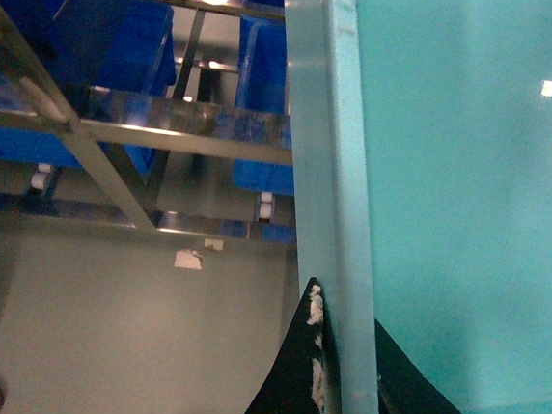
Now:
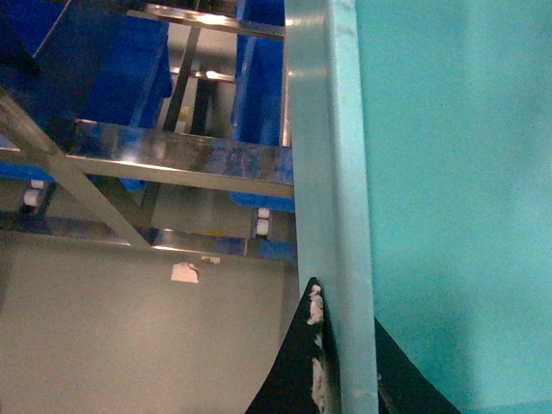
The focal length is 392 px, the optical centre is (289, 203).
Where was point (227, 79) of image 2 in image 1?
[229, 69]
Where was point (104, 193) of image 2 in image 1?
[113, 164]
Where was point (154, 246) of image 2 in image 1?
[159, 228]
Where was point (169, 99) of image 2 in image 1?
[173, 87]
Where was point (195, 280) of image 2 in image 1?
[198, 267]
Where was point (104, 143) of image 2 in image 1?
[116, 109]
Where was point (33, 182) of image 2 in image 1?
[40, 166]
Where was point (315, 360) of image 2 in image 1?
on the gripper
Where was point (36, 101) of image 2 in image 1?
[53, 62]
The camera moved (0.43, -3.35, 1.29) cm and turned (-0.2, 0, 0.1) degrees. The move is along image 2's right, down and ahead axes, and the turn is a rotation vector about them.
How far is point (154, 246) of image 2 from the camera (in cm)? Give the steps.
Same point in image 1: (159, 228)
Lens distortion: small
With the camera's turn undone = (159, 228) rotated by (0.2, 0, -0.1) degrees = (159, 227)
Disparity in y = 227 − 246 = -19 px
Pixels from centre = 227 − 203 = 24 px
Depth = (focal length × move down − pixels from centre × move ahead) / disparity = (392 × (-3.35) − 24 × 1.29) / (-19) = (-1313.2 − 30.96) / (-19) = -1344.16 / (-19) = 70.7 cm
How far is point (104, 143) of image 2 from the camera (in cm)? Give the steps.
Same point in image 1: (116, 109)
Lens distortion: small
With the camera's turn undone = (116, 109) rotated by (0.2, 0, -0.1) degrees = (116, 108)
Disparity in y = 108 − 143 = -35 px
Pixels from centre = 108 − 203 = -95 px
Depth = (focal length × move down − pixels from centre × move ahead) / disparity = (392 × (-3.35) − (-95) × 1.29) / (-35) = (-1313.2 − (-122.55)) / (-35) = -1190.65 / (-35) = 34.0 cm
